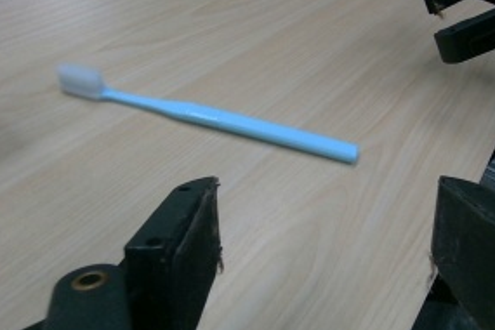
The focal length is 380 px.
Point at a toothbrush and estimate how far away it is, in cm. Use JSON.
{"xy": [80, 79], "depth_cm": 22.6}
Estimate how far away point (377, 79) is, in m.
0.30
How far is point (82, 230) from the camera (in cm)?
16.9
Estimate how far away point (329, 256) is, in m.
0.18
